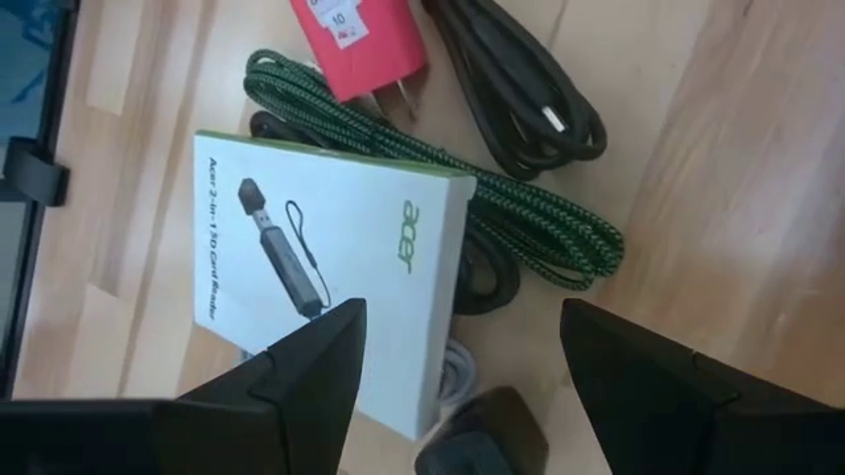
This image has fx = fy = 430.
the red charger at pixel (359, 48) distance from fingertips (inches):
3.8
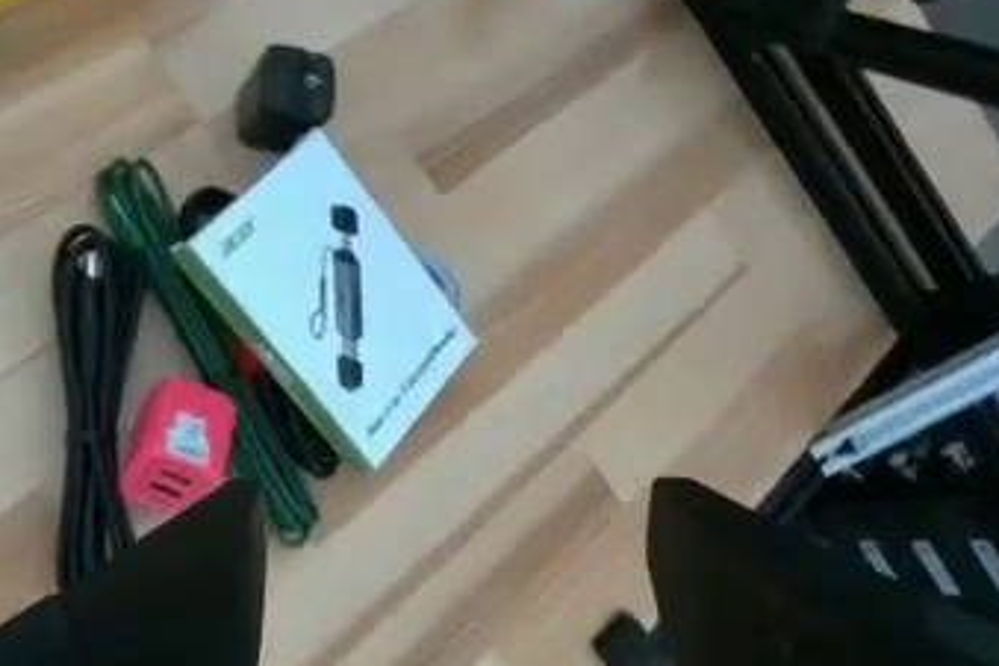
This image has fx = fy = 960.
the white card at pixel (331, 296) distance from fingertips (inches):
11.1
